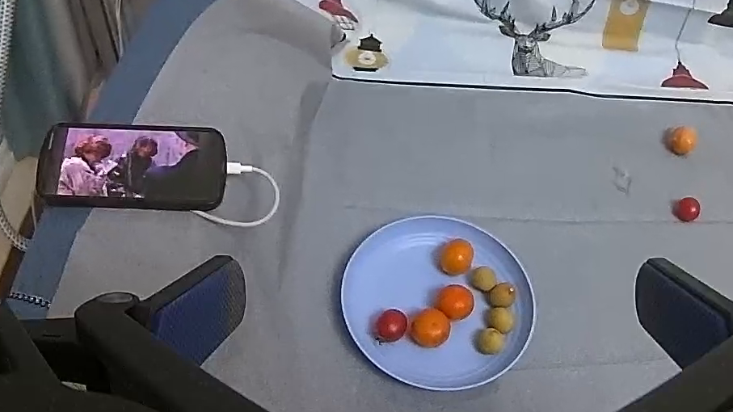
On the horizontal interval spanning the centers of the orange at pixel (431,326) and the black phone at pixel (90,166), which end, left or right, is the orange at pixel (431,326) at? right
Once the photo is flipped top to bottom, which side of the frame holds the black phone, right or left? left
